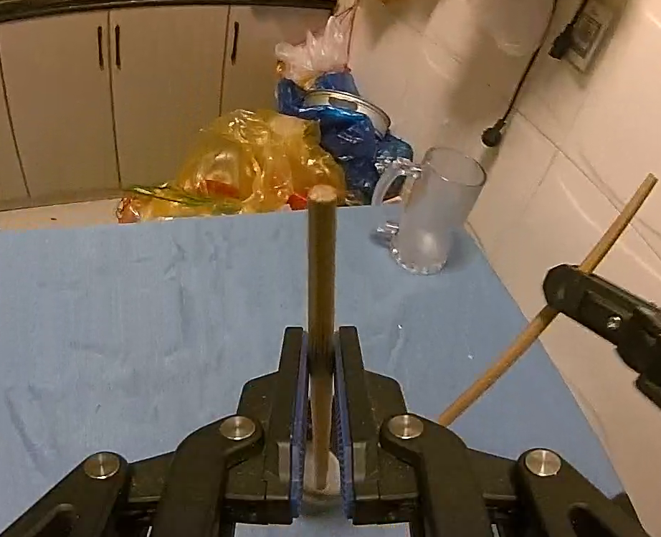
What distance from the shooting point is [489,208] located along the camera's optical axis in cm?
77.4

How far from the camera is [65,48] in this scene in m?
1.001

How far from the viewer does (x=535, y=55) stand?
587 mm

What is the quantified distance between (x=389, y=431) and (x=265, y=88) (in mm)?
1451

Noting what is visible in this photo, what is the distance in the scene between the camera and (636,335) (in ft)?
0.363

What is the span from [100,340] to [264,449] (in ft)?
1.302

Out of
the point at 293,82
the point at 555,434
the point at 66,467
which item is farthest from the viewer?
the point at 293,82

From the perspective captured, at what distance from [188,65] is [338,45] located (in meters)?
0.478

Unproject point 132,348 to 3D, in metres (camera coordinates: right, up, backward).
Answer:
(-0.198, -0.084, -0.408)

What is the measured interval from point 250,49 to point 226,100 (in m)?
0.198

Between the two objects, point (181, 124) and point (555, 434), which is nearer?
point (555, 434)

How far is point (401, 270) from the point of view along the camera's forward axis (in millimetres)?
567

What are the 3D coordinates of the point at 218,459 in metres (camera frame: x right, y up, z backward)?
(-0.019, -0.034, -0.070)

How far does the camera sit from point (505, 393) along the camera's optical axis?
468mm

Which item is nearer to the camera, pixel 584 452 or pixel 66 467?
pixel 66 467

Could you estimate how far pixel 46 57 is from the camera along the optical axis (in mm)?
993

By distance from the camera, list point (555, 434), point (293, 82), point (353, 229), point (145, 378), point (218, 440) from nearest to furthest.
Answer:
1. point (218, 440)
2. point (145, 378)
3. point (555, 434)
4. point (353, 229)
5. point (293, 82)

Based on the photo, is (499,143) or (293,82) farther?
(293,82)

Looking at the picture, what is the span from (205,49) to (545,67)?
1.007 m

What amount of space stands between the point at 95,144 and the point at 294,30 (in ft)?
2.501

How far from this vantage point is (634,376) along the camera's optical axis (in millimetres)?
512

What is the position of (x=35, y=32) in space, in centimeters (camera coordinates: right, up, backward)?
(-85.4, 65.8, -92.0)

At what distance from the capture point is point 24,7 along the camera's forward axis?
85.7cm
